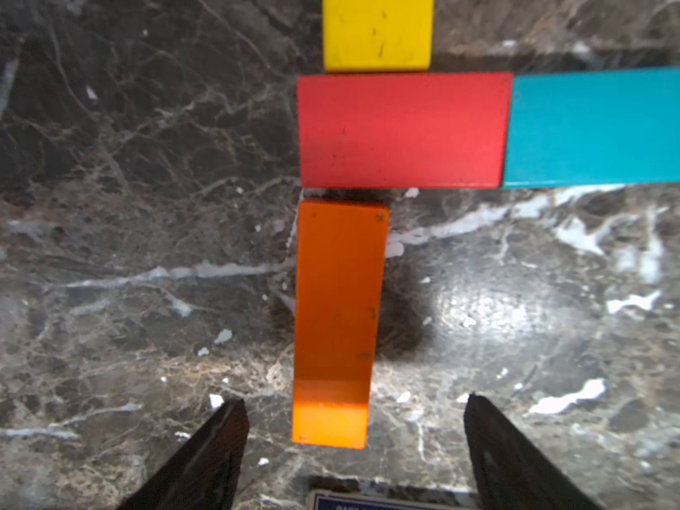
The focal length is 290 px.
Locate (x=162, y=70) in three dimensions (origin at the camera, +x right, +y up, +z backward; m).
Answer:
(-0.059, 0.057, -0.096)

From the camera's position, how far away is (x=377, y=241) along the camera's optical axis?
9.1cm

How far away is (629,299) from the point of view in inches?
4.09

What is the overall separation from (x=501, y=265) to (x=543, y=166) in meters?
0.036

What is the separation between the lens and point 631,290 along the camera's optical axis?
103 millimetres

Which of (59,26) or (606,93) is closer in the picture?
(606,93)

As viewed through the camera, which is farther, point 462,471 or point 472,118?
point 462,471

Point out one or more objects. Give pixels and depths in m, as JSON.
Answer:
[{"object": "orange block", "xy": [335, 308], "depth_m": 0.098}, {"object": "teal block", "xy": [618, 126], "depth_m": 0.076}, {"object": "yellow block", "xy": [377, 35], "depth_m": 0.075}, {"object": "red block", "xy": [401, 130], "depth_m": 0.081}]

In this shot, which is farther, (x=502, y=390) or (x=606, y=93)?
(x=502, y=390)

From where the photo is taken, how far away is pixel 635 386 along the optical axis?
0.113m

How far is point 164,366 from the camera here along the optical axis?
0.127 metres

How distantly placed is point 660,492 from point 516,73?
184 mm

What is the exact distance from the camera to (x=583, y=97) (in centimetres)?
7.5

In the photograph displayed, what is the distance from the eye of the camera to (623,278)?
0.334 ft

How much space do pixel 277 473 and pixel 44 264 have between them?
129mm

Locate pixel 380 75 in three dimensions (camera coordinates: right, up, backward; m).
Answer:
(0.011, 0.047, -0.078)

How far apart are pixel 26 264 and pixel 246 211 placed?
0.305 ft

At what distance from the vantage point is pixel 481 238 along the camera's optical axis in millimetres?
102
